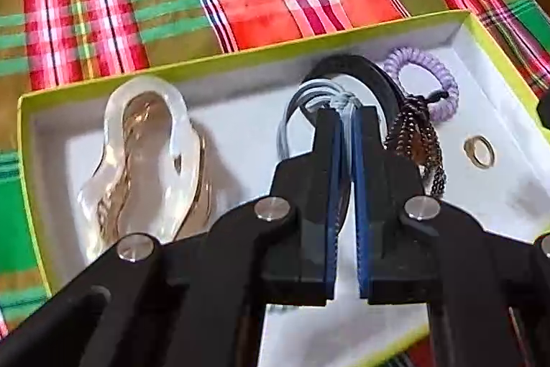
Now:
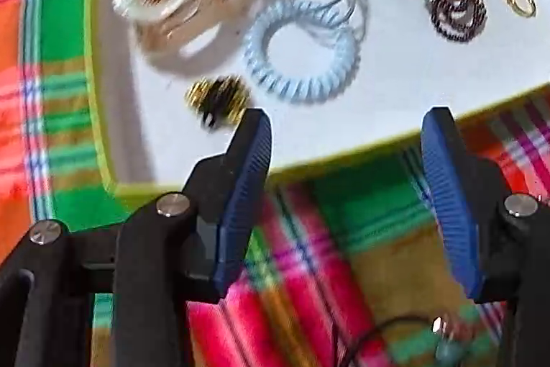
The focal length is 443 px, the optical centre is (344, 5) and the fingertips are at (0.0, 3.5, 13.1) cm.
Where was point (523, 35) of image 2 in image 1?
[482, 190]
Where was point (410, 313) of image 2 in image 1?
out of view
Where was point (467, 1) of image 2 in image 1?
[429, 165]
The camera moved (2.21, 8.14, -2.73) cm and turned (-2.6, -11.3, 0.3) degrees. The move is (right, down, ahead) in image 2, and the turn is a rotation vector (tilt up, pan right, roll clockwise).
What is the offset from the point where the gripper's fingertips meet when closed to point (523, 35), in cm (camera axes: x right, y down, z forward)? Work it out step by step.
Same point in image 1: (482, 190)
Lens distortion: too large to triangulate
Estimated depth ~ 25.1 cm
Right of the camera ~ 10.8 cm
Down from the camera ~ 1.8 cm
From the fingertips = (right, down, depth) - fingertips = (10.8, 1.8, 25.1) - (0.0, 3.5, 13.1) = (10.8, -1.7, 12.0) cm
Would closing now pinch that exact spot? no
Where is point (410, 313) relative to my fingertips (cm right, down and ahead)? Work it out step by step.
Same point in image 1: out of view, so can't triangulate
Estimated depth ~ 14.4 cm
Right of the camera ~ 2.7 cm
Down from the camera ~ 12.3 cm
From the fingertips = (right, down, depth) - fingertips = (2.7, 12.3, 14.4) - (0.0, 3.5, 13.1) = (2.7, 8.8, 1.3) cm
Would closing now pinch that exact spot? no
